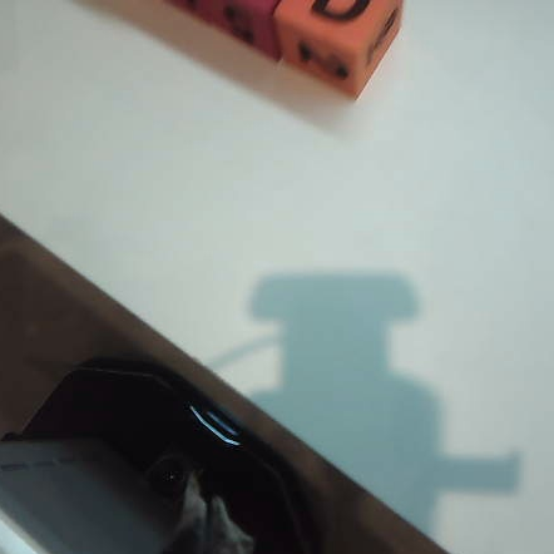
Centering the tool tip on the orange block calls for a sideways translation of 0.043 m right.
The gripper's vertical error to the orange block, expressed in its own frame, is 0.042 m up.
